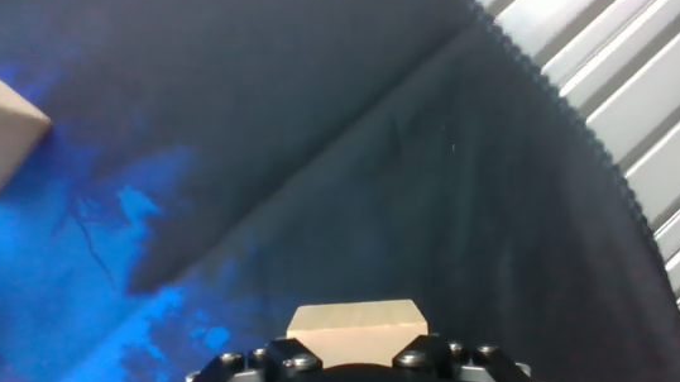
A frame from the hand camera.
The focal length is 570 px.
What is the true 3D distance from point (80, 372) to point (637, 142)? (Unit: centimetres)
35.1 centimeters
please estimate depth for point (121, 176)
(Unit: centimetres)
33.2 centimeters
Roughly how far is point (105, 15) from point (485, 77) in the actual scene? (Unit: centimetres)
22.0 centimeters
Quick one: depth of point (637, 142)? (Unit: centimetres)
33.3 centimeters
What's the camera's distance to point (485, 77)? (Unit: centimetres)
33.1 centimeters
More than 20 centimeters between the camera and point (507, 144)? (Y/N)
Y
